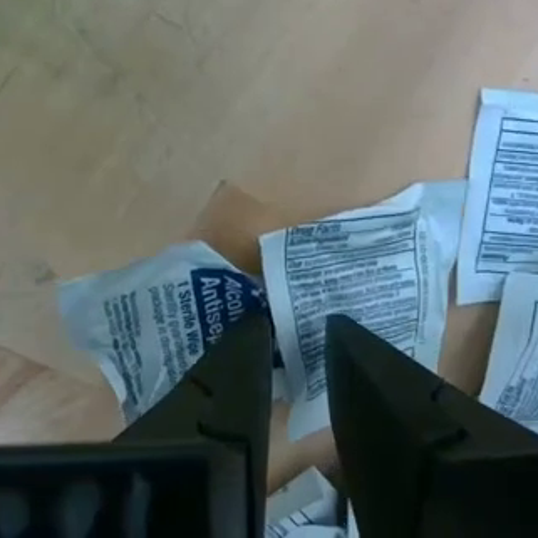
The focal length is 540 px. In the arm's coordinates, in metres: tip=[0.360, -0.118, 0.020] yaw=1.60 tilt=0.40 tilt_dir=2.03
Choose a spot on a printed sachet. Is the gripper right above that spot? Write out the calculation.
Printed sachet: at (359, 297)
Going straight down, the gripper lands at: (292, 326)
Gap right in the image ≈ 0.016 m
Gap up in the image ≈ 0.005 m
Image right, in the arm's axes = (cos(yaw), sin(yaw)) = (cos(1.60), sin(1.60)) = (-0.029, 1.000)
Image up, in the arm's axes = (-sin(yaw), cos(yaw)) = (-1.000, -0.029)
Move = gap right · image right + gap up · image up = 0.016 · (-0.029, 1.000) + 0.005 · (-1.000, -0.029) = (-0.005, 0.016) m
New position = tip + move = (0.360, -0.118) + (-0.005, 0.016) = (0.355, -0.102) m
Length of the move = √((-0.005)² + 0.016²) = 0.017 m
Lined up (within 0.02 m)? 0.017 < 0.02, so yes
